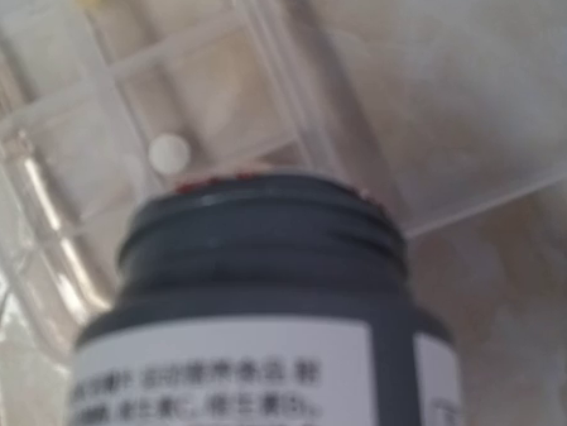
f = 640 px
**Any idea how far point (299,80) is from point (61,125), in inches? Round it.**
2 inches

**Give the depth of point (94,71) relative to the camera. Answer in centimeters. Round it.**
13 centimeters

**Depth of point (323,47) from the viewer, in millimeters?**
133 millimeters

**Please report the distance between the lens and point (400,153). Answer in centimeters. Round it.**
14 centimeters

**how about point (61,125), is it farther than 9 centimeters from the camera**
Yes

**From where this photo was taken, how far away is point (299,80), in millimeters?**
134 millimeters

